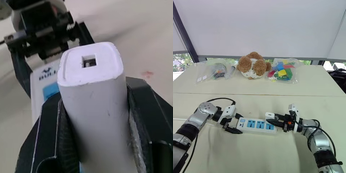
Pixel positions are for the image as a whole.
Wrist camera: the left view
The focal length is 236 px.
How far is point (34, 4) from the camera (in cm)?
24.7
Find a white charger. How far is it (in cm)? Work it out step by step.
Pixel: (96, 105)
Edge pixels: (71, 120), (128, 109)
Span in the image = sqrt((128 - 71)**2 + (120 - 109)**2) = 58 px
Physical span ~ 1.9 cm
Depth = focal length * physical span / span in the image = 236 * 1.9 / 58 = 7.7 cm
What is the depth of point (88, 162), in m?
0.084
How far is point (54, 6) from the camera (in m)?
0.265
